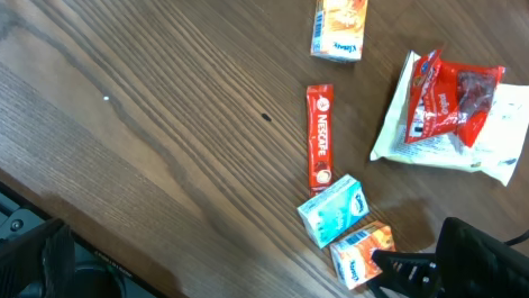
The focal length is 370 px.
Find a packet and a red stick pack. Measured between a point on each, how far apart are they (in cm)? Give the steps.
Packet: pixel (356, 267), depth ~ 41.5 cm
Red stick pack: pixel (320, 92), depth ~ 41.4 cm
Difference in the image plane ~ 20.4 cm
Depth difference = 41.5 - 41.4 = 0.1 cm
Distance = sqrt(difference in the image plane**2 + depth difference**2) = sqrt(20.4**2 + 0.1**2) = 20.4 cm
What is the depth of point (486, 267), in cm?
7.5
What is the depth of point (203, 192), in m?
0.391
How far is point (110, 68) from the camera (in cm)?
35.8
